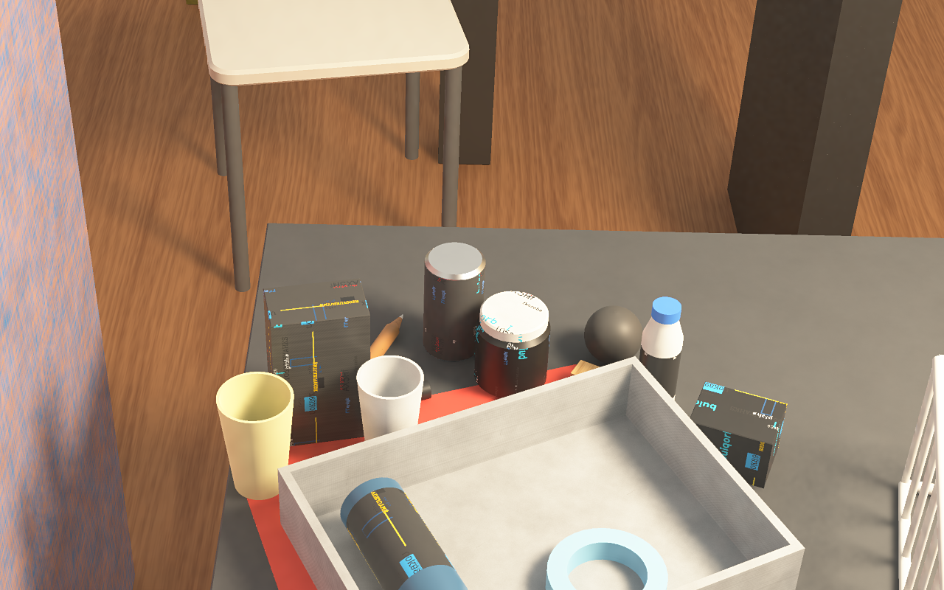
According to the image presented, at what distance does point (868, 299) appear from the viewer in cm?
191.6

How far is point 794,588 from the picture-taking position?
5.009 feet

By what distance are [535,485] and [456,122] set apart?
1.272 metres

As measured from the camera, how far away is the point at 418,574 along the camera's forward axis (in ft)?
4.802

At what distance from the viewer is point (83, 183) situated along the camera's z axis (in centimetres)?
320.1

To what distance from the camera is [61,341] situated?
1.886 m

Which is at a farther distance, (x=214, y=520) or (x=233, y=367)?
(x=233, y=367)

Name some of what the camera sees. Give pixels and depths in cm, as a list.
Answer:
- cup [389,394]: 165.5 cm
- can [452,300]: 174.2 cm

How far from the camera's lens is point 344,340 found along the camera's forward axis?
161.3cm

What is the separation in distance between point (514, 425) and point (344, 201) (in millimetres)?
1579

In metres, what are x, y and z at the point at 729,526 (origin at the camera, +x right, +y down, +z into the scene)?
(0.253, 0.227, 1.593)

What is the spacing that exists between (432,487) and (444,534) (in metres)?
0.066

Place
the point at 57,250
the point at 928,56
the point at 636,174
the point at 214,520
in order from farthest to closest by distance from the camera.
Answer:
the point at 928,56 > the point at 636,174 > the point at 214,520 > the point at 57,250

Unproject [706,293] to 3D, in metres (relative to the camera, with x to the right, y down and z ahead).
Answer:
(0.276, -0.001, 1.914)

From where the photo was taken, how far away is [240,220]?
2850mm

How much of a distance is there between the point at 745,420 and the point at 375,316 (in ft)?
1.487

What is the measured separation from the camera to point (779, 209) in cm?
276.6

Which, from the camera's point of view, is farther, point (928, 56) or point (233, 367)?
point (928, 56)
